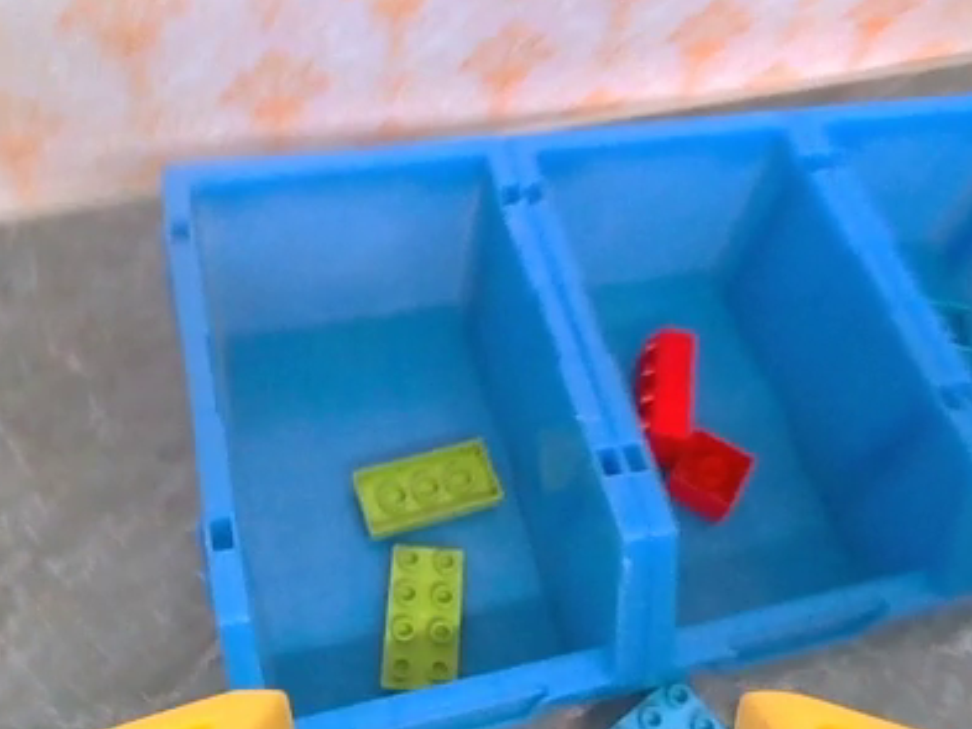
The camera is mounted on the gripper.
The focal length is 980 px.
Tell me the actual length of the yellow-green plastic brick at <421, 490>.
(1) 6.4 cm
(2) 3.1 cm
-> (1)
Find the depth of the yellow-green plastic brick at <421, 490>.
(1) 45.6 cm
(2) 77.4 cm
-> (1)
